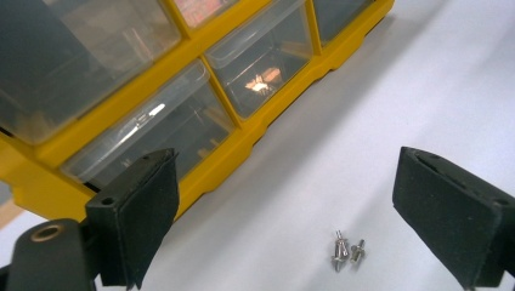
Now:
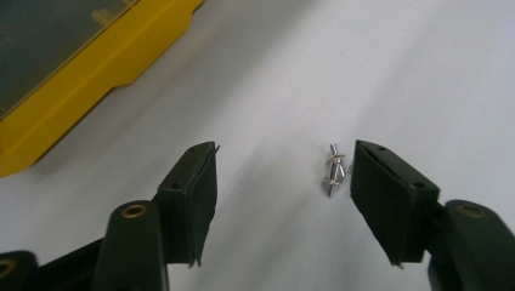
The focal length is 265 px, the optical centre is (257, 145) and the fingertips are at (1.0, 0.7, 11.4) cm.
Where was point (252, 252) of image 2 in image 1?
out of view
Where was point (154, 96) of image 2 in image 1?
[226, 198]
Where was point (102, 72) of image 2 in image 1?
[198, 184]
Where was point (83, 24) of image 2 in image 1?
[193, 158]
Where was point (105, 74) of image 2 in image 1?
[200, 185]
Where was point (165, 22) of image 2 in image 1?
[236, 153]
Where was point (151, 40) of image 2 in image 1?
[227, 163]
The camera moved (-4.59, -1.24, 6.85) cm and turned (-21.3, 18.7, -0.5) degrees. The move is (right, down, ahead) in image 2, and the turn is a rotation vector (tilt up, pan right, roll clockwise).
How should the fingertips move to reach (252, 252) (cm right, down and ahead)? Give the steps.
Match in image 1: out of view, so can't triangulate
Depth by eye ≈ 12.3 cm
Right of the camera = (x - centre x) · depth / focal length = (252 - 257) · 12.3 / 265 = -0.2 cm
Down from the camera = (y - centre y) · depth / focal length = (252 - 145) · 12.3 / 265 = 5.0 cm
From the fingertips = (right, down, depth) - fingertips = (-0.2, 5.0, 12.3) - (1.0, 0.7, 11.4) = (-1.2, 4.3, 0.9) cm
Is that point where the fingertips would close? no
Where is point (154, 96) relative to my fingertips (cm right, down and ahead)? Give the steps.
Match in image 1: (226, 198)
Lens distortion: small
Corrected for the turn = (226, 198) rotated by (21.3, -18.7, 0.5) degrees = (131, 97)
Parallax in x = 131 - 154 = -23 px
Pixels from centre = 131 - 257 = -126 px
Depth = (focal length · move right - pixels from centre · move ahead) / parallax = (265 · (-4.59) - (-126) · 6.85) / (-23) = (-1216.35 - (-863.1)) / (-23) = -353.25 / (-23) = 15.4 cm
Right of the camera = (x - centre x) · depth / focal length = (154 - 257) · 15.4 / 265 = -6.0 cm
Down from the camera = (y - centre y) · depth / focal length = (96 - 145) · 15.4 / 265 = -2.8 cm
From the fingertips = (right, down, depth) - fingertips = (-6.0, -2.8, 15.4) - (1.0, 0.7, 11.4) = (-7.0, -3.5, 4.0) cm
Is that point where the fingertips would close? no
